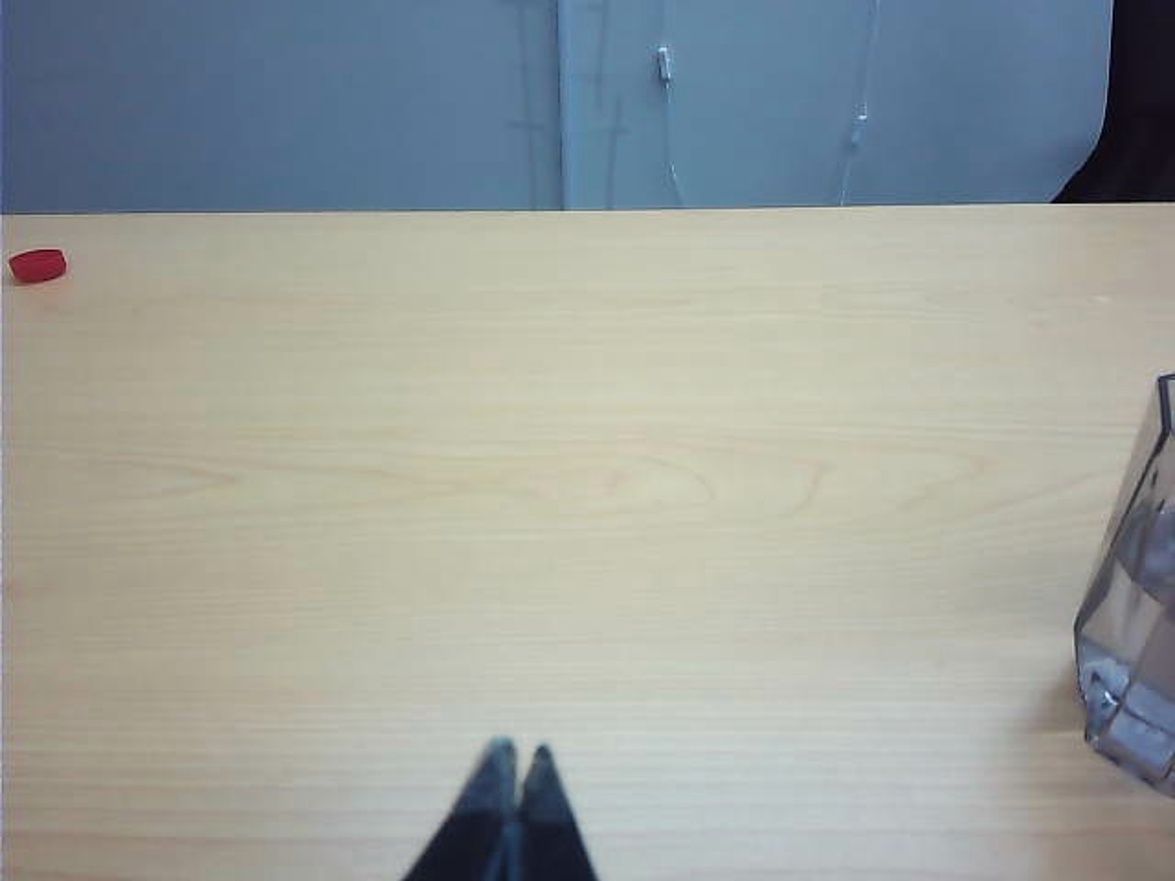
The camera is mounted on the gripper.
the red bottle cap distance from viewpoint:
56.7 cm
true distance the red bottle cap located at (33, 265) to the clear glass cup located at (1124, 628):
65.0 cm
